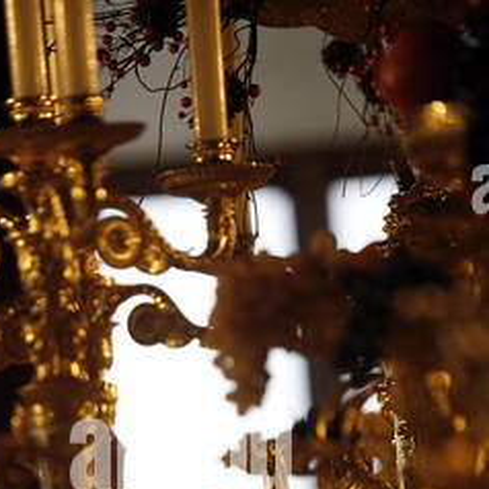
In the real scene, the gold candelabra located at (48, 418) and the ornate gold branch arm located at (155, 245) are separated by 0.16 m, point to point.
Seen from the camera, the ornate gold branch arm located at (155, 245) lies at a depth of 1.91 m.
